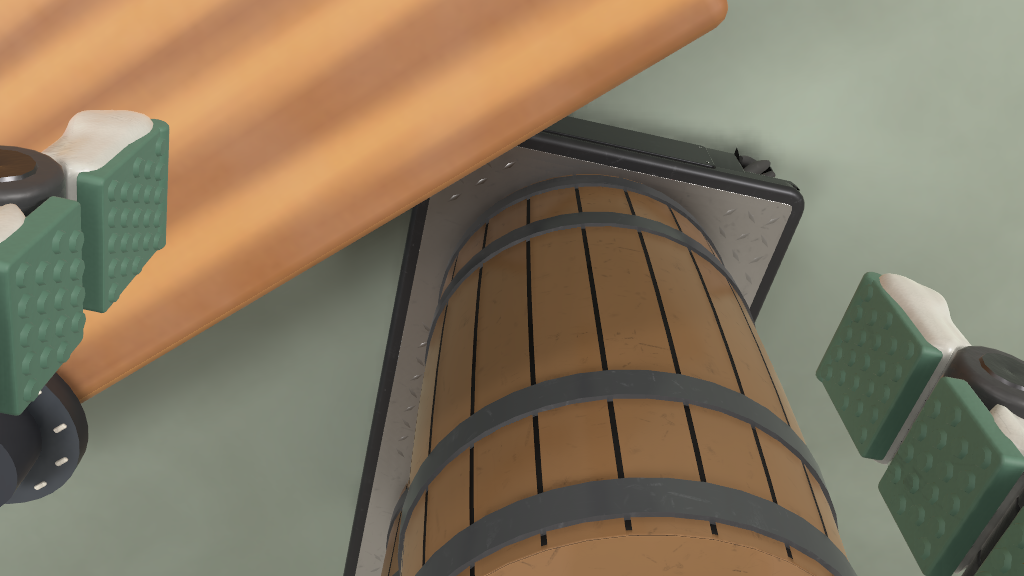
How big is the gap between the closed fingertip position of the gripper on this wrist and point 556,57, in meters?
0.255

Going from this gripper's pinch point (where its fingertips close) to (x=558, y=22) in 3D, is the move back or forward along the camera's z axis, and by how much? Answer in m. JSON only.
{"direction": "forward", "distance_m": 0.228}

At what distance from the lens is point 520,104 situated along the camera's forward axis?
0.397 m

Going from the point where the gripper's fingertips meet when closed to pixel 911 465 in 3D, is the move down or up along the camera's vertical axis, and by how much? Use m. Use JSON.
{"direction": "down", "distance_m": 0.031}

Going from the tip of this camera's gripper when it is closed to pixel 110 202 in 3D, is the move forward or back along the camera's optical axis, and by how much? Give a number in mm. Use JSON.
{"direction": "back", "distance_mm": 28}

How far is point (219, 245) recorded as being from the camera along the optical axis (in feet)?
1.421

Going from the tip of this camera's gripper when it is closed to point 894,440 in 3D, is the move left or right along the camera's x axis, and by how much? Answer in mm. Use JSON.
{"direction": "right", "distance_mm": 59}

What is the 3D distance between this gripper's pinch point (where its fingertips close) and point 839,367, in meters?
0.059

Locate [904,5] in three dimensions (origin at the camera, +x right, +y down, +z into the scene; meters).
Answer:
(0.499, -0.359, 1.117)

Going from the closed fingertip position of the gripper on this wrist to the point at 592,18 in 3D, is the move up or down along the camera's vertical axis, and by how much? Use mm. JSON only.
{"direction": "up", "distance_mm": 110}

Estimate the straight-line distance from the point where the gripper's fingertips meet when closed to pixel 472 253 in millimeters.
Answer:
851

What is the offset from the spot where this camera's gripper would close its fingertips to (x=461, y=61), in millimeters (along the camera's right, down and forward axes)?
(-23, -94, 237)

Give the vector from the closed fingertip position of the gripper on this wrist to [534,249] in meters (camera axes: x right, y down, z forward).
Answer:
(0.022, -0.034, 0.751)

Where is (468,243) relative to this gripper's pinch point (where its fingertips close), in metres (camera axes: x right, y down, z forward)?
(-0.053, -0.047, 0.895)

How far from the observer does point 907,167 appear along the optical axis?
1.230m

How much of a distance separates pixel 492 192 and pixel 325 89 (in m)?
0.685

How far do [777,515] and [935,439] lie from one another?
51.2 centimetres

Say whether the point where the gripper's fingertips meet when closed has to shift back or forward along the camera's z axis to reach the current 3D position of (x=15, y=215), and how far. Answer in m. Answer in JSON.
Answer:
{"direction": "back", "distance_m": 0.045}

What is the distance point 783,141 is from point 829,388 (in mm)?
1124

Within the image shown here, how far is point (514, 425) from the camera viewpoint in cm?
67.9
